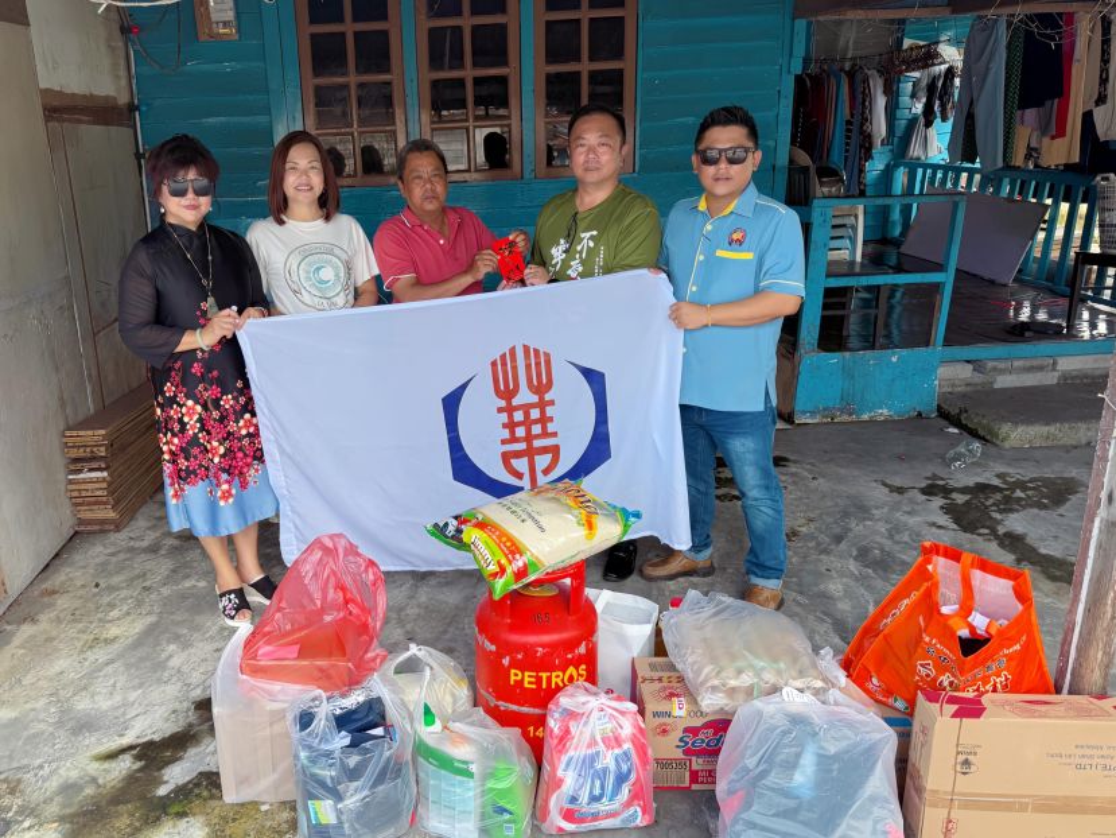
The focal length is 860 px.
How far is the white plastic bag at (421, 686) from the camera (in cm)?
220.9
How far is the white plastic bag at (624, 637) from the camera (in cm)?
246.7
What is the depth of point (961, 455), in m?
4.537
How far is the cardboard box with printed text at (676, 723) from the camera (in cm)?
221.3
